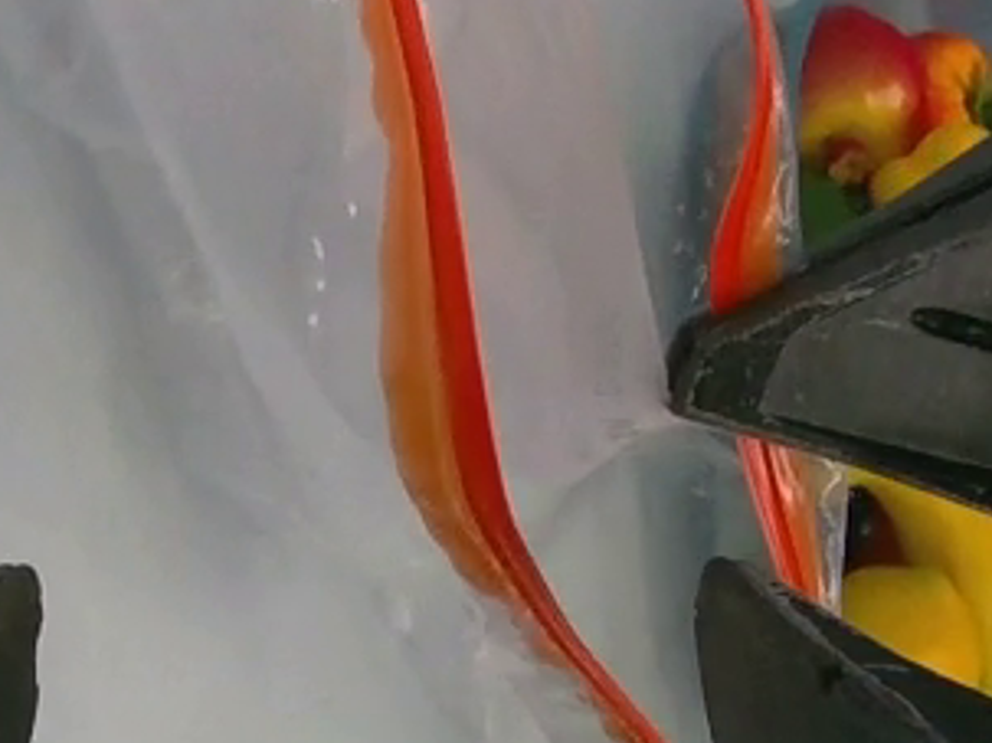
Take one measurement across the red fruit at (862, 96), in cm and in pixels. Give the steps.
Real size ≈ 6.8 cm
Endpoints: (862, 11), (862, 178)
Size in the image = 178 - 11 = 167 px
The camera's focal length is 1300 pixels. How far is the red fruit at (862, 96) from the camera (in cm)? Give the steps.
Depth = focal length * real size / size in the image = 1300 * 6.8 / 167 = 52.9 cm
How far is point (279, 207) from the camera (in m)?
0.39
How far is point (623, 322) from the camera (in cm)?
49.0
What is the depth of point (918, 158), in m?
0.52
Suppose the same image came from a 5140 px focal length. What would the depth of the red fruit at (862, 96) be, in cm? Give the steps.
Depth = focal length * real size / size in the image = 5140 * 6.8 / 167 = 209.3 cm
